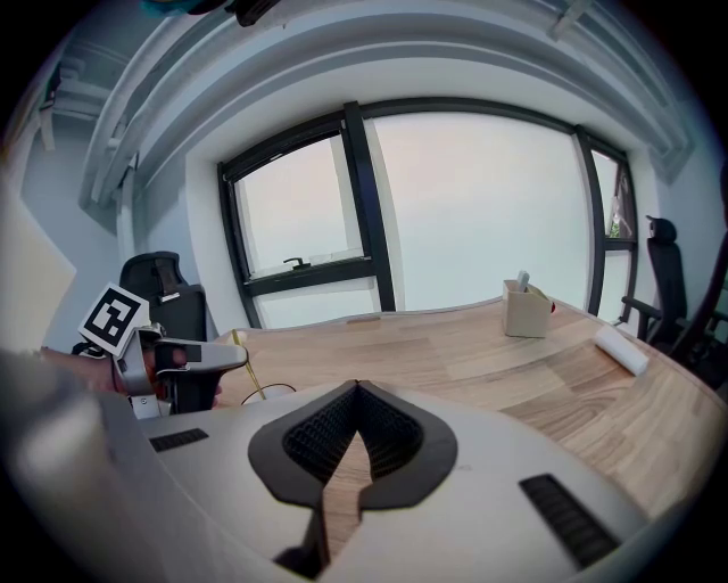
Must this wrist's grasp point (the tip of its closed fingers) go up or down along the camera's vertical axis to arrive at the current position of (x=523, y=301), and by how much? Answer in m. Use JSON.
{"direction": "up", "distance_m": 0.038}

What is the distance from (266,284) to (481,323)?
103.7 centimetres

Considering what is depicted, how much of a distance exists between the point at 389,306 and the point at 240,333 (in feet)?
2.175

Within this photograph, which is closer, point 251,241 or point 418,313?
point 418,313

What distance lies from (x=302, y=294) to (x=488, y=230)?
109.0 centimetres

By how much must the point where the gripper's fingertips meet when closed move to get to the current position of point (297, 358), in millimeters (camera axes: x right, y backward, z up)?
(-160, -300, -109)

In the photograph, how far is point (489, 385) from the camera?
8.48 inches

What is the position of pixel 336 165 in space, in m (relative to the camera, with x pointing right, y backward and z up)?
(-0.141, -0.768, 0.668)

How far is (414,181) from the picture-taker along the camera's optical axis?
2.475 ft

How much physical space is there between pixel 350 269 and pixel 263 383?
64.4 cm

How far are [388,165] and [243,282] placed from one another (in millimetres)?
1048

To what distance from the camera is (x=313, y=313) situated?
3.244ft

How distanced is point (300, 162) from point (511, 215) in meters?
1.184

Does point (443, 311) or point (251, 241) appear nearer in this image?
point (443, 311)

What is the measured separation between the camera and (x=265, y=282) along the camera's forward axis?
3.053ft

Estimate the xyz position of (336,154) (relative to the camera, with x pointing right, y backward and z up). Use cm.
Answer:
(-14.1, -74.8, 73.0)

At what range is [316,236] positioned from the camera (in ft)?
2.914

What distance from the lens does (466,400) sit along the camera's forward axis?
206mm

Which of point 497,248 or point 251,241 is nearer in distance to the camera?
point 497,248

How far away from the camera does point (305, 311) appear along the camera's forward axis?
99.1 cm

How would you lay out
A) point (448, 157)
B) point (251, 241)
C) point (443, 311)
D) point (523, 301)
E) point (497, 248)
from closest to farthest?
1. point (523, 301)
2. point (443, 311)
3. point (448, 157)
4. point (497, 248)
5. point (251, 241)

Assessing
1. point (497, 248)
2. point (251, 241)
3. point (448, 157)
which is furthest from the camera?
point (251, 241)

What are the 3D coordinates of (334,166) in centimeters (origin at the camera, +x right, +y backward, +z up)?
(-14.7, -77.0, 66.2)

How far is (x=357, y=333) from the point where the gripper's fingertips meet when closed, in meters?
0.390

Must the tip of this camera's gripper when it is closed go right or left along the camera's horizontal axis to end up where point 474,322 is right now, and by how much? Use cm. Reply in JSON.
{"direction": "right", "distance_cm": 30.7}

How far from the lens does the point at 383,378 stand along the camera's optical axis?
0.967 ft

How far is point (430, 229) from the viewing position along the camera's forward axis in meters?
0.809
